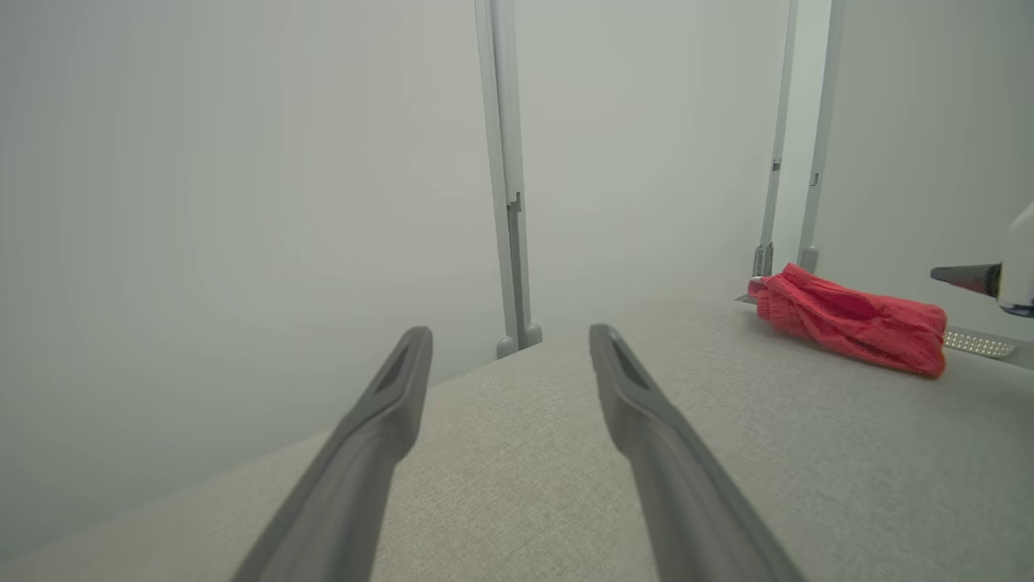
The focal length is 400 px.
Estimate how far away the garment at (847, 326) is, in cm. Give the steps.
Real span ≈ 5.7 cm
Endpoints: (840, 354), (858, 291)
Span in the image = sqrt((858 - 840)^2 + (354 - 291)^2) = 66 px
Depth = focal length * real span / span in the image = 400 * 5.7 / 66 = 34.5 cm
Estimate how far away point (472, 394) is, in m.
0.345
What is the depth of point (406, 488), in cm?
23.8
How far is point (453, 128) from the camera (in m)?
0.598
